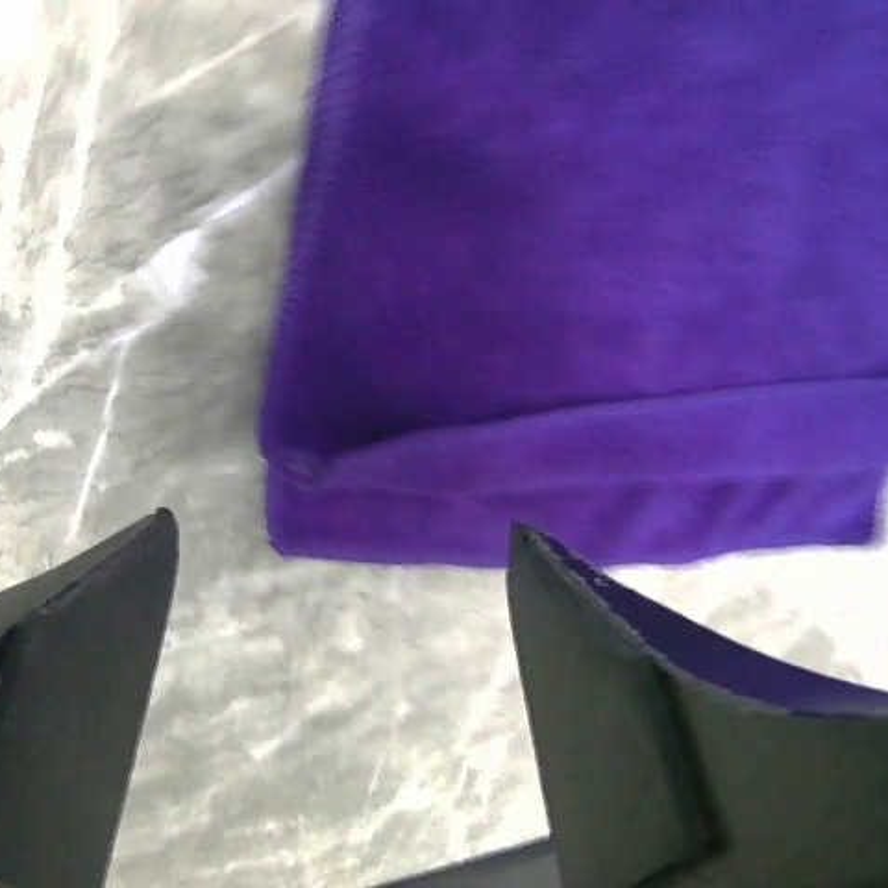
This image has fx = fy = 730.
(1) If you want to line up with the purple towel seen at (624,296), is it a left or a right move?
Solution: Right, as far as I can tell.
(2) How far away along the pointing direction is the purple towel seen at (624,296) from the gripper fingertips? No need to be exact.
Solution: 10 centimetres or so.
